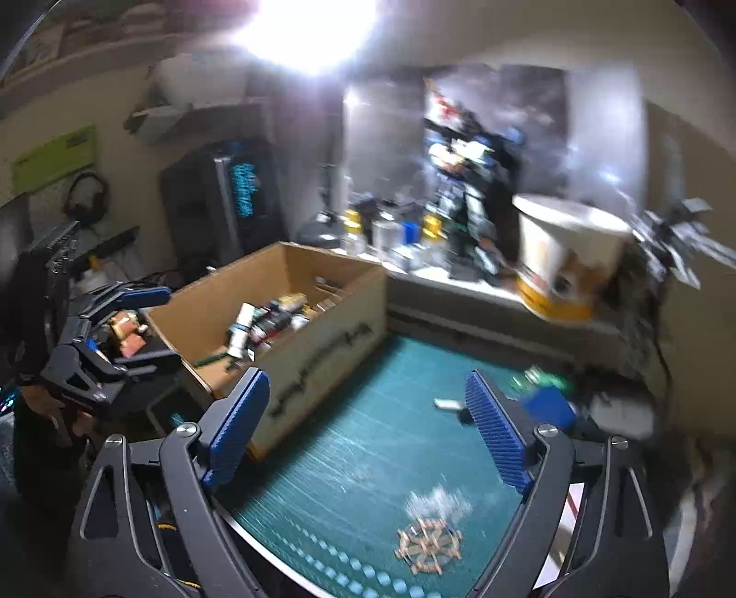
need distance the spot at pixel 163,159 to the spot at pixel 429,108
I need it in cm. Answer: 94.1
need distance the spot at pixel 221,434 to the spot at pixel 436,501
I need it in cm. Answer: 29.7
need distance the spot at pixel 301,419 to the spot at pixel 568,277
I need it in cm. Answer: 39.8
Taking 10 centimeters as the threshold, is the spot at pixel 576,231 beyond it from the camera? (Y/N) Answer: Y.
